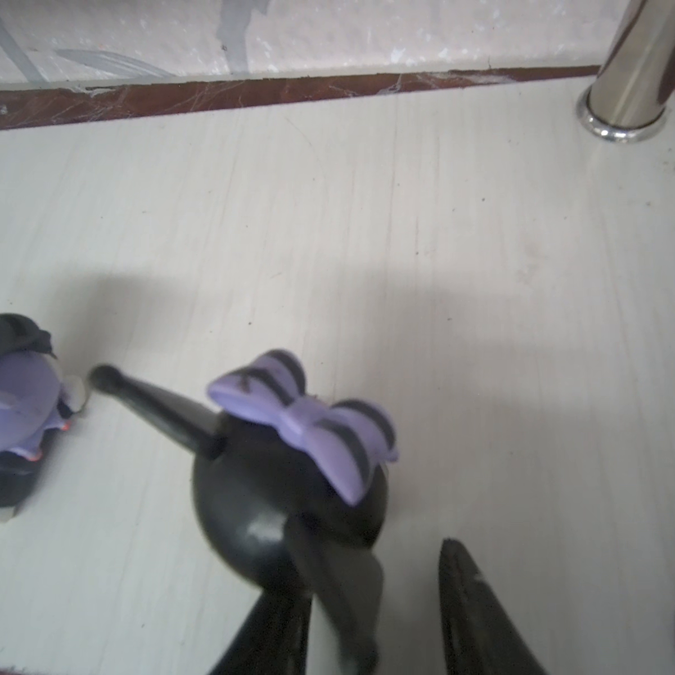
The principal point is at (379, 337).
Give the purple toy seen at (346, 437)'s location relative to the fingertip point as (x, y, z) in inches; axes follow the camera with x right, y down, z forward.
(-0.2, -1.4, -1.4)
